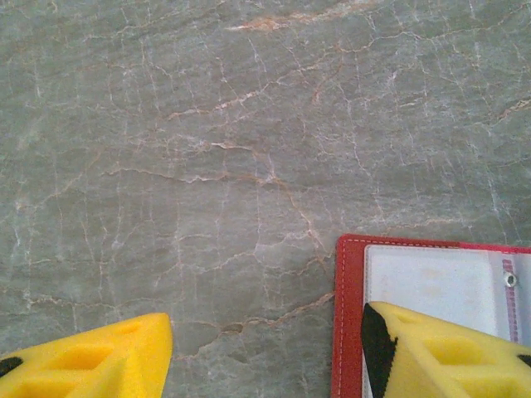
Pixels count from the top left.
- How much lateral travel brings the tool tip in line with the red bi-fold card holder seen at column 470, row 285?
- Looks like 10.0 centimeters to the right.
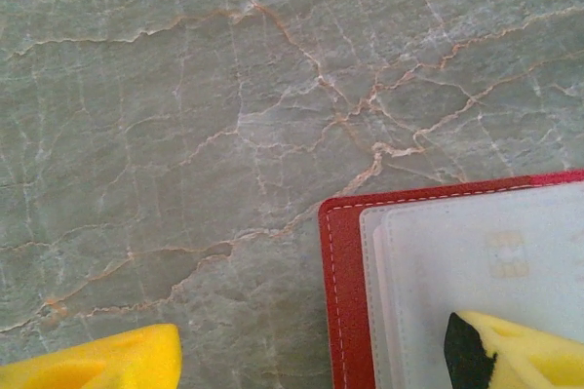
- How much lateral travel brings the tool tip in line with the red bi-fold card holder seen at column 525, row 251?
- Looks like 5.0 centimeters to the right.
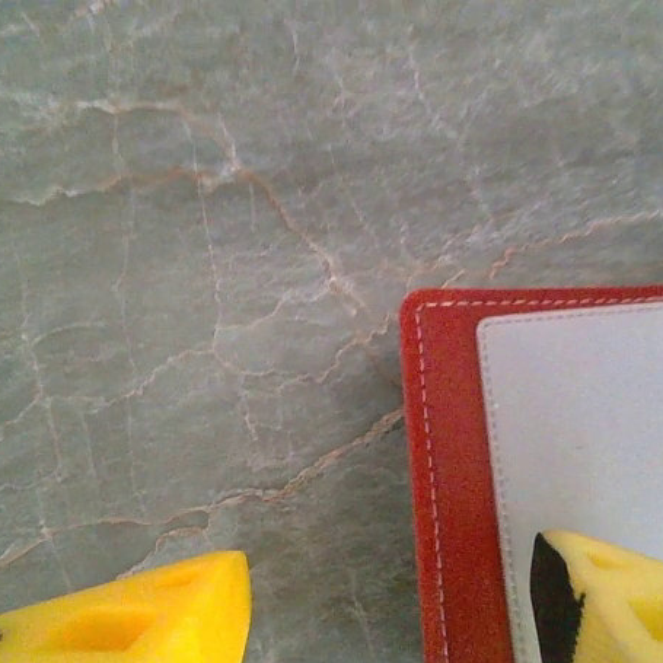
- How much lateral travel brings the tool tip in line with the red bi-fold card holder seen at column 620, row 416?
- Looks like 4.5 centimeters to the right.
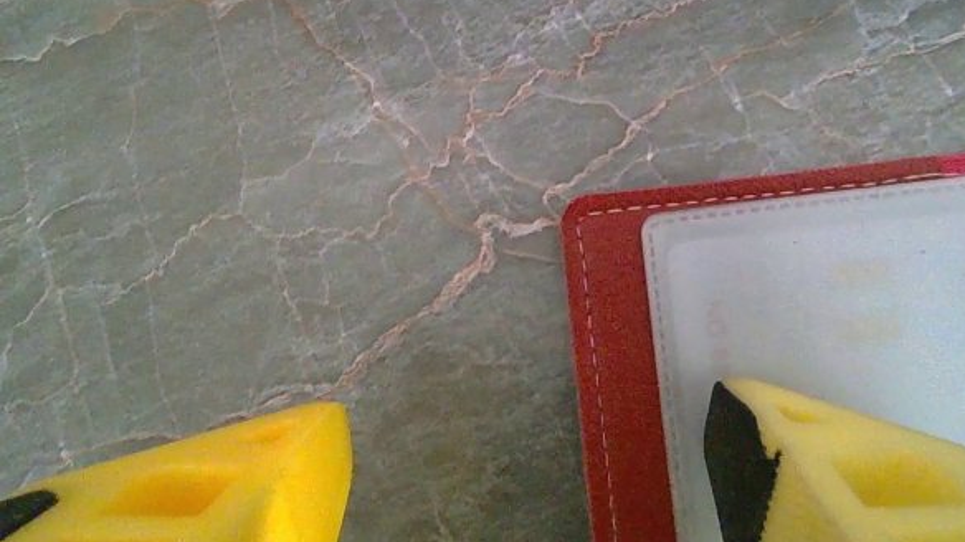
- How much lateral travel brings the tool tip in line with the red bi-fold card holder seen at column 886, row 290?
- Looks like 5.4 centimeters to the right.
